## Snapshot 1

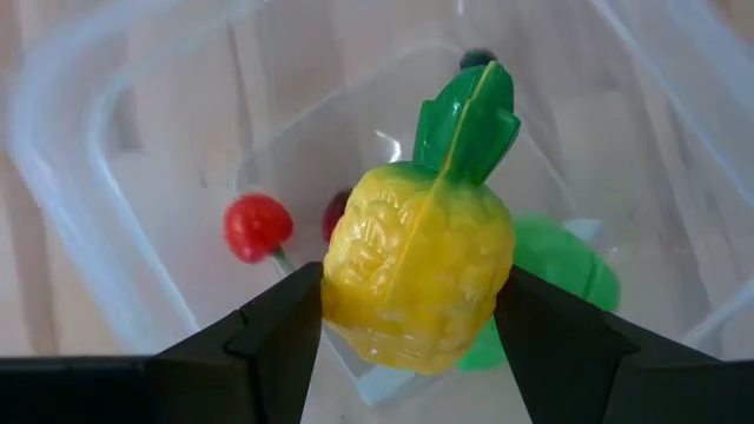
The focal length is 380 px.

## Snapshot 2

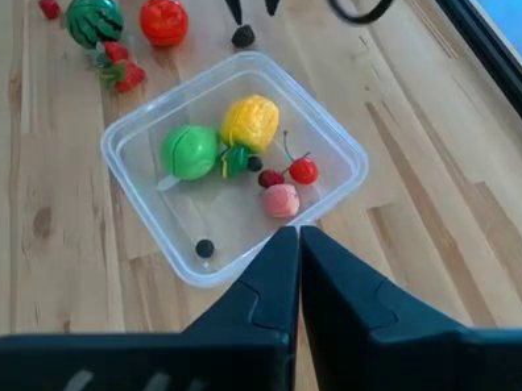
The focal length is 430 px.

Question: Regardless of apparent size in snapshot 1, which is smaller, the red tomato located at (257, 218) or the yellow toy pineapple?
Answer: The red tomato

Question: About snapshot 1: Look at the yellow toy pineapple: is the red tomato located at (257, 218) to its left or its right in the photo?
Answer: Left

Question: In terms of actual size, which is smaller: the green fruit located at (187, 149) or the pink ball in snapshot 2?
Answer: The pink ball

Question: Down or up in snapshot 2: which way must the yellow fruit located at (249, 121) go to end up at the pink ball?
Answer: Down

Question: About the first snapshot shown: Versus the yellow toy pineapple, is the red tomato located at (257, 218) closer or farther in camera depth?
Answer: Farther

